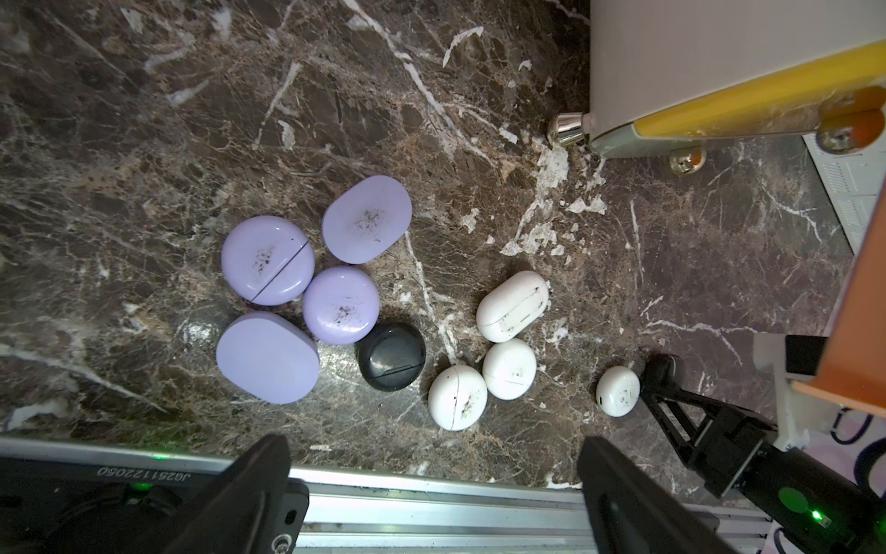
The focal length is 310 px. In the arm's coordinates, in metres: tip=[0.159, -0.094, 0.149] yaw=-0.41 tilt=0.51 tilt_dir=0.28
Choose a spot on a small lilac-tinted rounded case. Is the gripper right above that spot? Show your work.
Small lilac-tinted rounded case: at (339, 303)
Where the gripper would land: (360, 332)
Offset right in the image ≈ -0.013 m
Offset up in the image ≈ 0.019 m
Image right, in the arm's axes = (cos(yaw), sin(yaw)) = (cos(-0.41), sin(-0.41)) = (0.917, -0.399)
Image up, in the arm's axes = (-sin(yaw), cos(yaw)) = (0.399, 0.917)
Move = offset right * image right + offset up * image up = -0.013 * (0.917, -0.399) + 0.019 * (0.399, 0.917) = (-0.004, 0.023) m
New position = tip + move = (0.159, -0.094) + (-0.004, 0.023) = (0.155, -0.071) m
Length of the move = sqrt((-0.004)^2 + 0.023^2) = 0.023 m
Lined up (within 0.02 m)? 0.023 >= 0.02, so no
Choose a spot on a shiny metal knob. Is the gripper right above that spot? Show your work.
Shiny metal knob: at (687, 158)
Where the gripper would land: (360, 332)
Offset right in the image ≈ 0.235 m
Offset up in the image ≈ 0.111 m
Image right, in the arm's axes = (cos(yaw), sin(yaw)) = (cos(-0.41), sin(-0.41)) = (0.917, -0.399)
Image up, in the arm's axes = (-sin(yaw), cos(yaw)) = (0.399, 0.917)
Move = offset right * image right + offset up * image up = 0.235 * (0.917, -0.399) + 0.111 * (0.399, 0.917) = (0.260, 0.008) m
New position = tip + move = (0.159, -0.094) + (0.260, 0.008) = (0.419, -0.086) m
Length of the move = sqrt(0.260^2 + 0.008^2) = 0.260 m
Lined up (within 0.02 m)? 0.260 >= 0.02, so no
